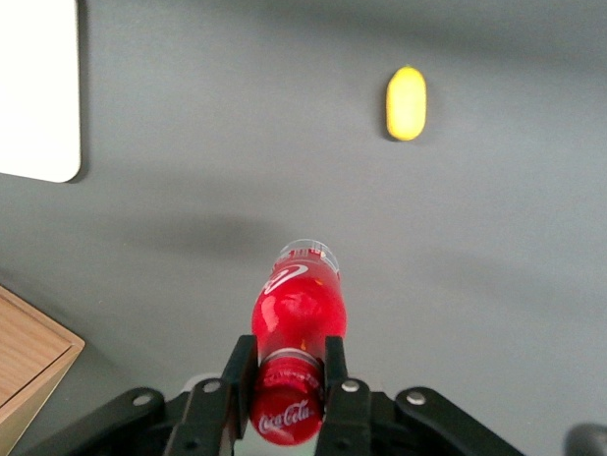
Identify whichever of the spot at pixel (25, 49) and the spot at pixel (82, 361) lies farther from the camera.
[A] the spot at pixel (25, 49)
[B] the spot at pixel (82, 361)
B
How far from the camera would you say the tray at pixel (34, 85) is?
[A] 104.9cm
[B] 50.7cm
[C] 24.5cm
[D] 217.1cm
B
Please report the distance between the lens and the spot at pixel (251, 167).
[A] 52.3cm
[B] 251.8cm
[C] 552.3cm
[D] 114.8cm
A
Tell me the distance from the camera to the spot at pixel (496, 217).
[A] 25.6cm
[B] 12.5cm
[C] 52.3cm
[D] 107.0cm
C
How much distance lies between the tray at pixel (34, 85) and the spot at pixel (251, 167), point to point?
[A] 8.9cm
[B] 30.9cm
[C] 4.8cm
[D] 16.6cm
B
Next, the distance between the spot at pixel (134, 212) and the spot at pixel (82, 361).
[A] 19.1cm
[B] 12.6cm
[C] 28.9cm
C
